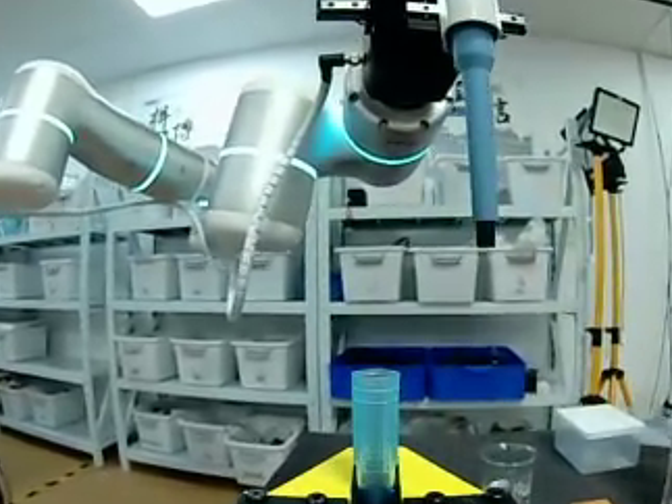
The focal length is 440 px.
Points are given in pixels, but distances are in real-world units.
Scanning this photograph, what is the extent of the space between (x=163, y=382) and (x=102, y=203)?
42.01 inches

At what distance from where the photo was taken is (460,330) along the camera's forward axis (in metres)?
2.317

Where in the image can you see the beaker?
(506, 469)

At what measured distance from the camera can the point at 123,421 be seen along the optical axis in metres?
2.151

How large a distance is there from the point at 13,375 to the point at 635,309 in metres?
4.309

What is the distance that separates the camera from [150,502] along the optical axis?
171.7cm

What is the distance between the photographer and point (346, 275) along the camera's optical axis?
187.3 centimetres

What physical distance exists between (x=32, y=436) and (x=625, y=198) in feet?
13.845

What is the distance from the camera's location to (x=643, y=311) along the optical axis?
2102 mm

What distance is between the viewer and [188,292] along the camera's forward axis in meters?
2.144

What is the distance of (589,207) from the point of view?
5.538ft

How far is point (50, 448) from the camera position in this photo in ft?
7.281

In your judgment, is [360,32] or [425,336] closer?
[425,336]

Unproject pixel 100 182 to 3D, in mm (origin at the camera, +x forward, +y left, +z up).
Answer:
(2275, 1369, 427)

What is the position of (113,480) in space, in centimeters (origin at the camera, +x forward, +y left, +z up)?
(192.6, 124.7, -118.6)

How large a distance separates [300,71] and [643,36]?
2.253 m

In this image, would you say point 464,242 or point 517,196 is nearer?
point 517,196
